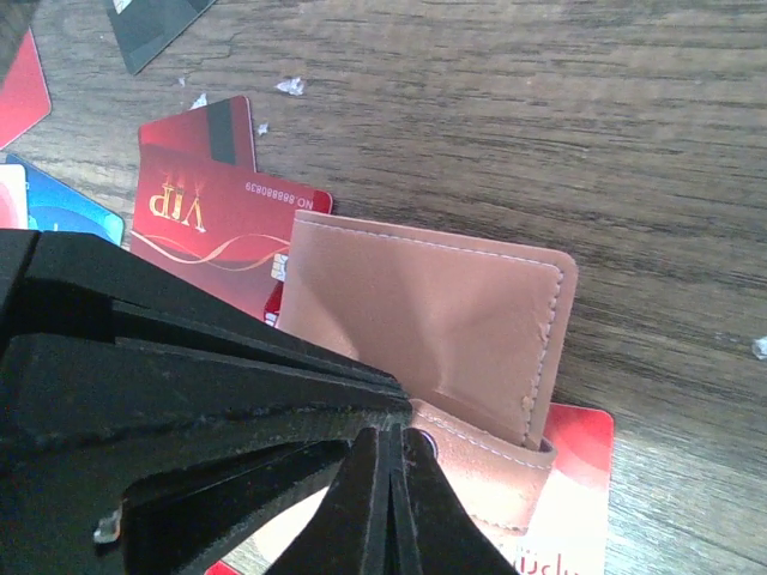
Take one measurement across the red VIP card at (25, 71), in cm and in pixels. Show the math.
Physical size ~ 4.0 cm
Opposite edges: (25, 35), (25, 131)
Size in pixels = 131 - 35 = 96 px
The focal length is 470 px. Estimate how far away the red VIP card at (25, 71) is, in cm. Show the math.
Distance from the camera = focal length * physical size / size in pixels = 470 * 4.0 / 96 = 19.6 cm
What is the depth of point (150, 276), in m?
0.088
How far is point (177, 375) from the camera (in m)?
0.072
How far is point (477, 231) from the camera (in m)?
0.124
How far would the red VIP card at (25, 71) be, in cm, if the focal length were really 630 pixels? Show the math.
Distance from the camera = focal length * physical size / size in pixels = 630 * 4.0 / 96 = 26.2 cm
